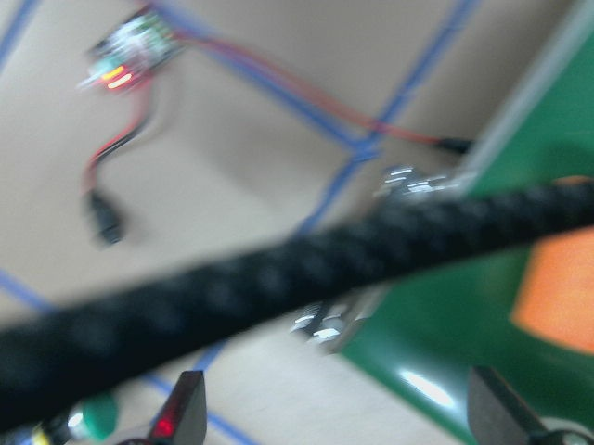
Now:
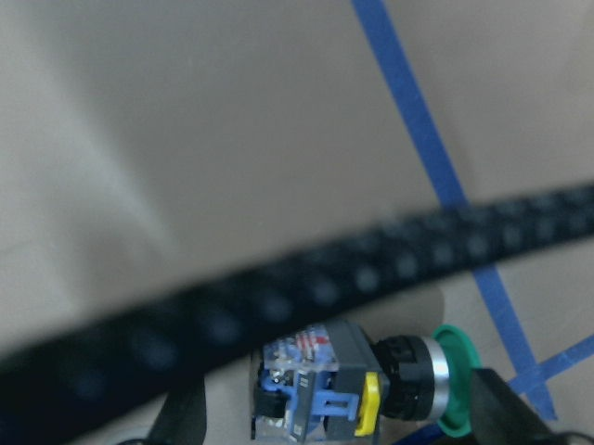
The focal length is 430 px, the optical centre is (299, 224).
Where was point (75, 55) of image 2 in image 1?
out of view
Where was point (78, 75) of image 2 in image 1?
out of view
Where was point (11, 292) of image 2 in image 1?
out of view
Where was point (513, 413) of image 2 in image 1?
on the gripper
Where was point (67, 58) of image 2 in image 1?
out of view
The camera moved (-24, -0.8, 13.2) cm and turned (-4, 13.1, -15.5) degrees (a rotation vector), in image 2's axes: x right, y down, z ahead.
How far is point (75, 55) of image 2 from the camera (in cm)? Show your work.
Same point in image 1: out of view, so can't triangulate
Depth by eye ≈ 13.6 cm
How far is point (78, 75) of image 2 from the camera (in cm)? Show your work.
Same point in image 1: out of view, so can't triangulate
Depth by eye ≈ 13.8 cm
